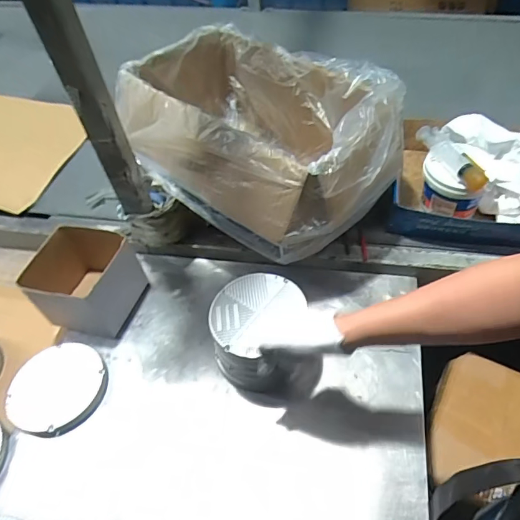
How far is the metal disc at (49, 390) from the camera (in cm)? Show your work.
Edges: (7, 389), (106, 389)
Real size ≈ 15.4 cm
Size in pixels = 106 - 7 = 99 px
Focal length ≈ 420 px
Depth = focal length * real size / size in pixels = 420 * 15.4 / 99 = 65.3 cm
